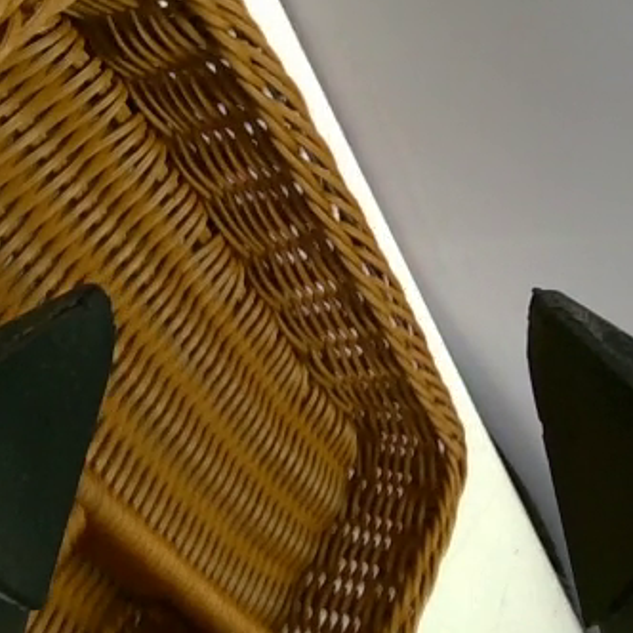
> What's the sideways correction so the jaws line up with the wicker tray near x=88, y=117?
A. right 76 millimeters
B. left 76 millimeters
B
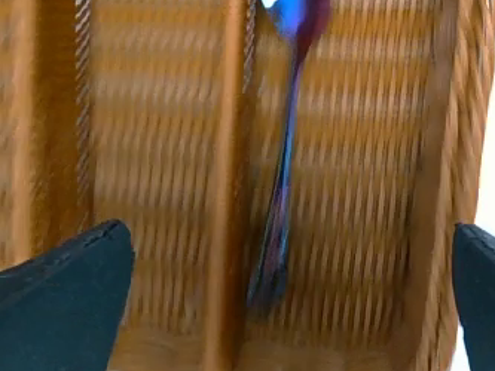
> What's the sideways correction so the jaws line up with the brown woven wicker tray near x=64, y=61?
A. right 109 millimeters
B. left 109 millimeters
B
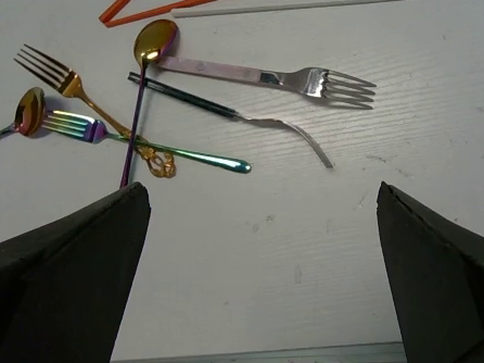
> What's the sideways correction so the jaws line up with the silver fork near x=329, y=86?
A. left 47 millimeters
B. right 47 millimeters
B
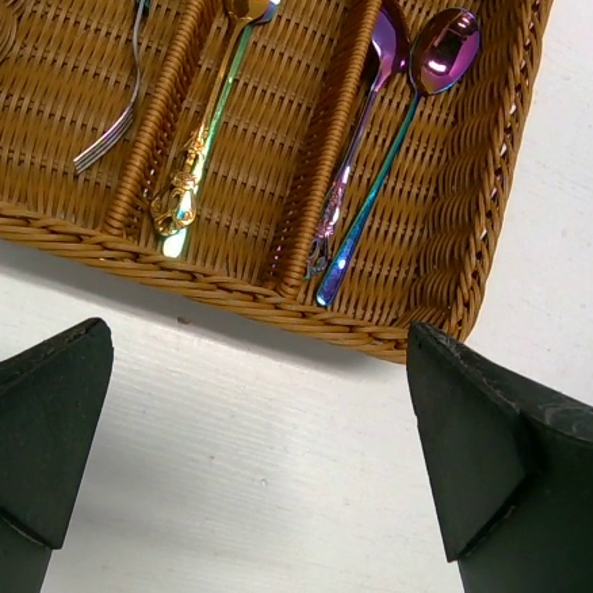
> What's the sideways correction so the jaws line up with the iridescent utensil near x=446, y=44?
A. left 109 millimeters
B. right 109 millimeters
B
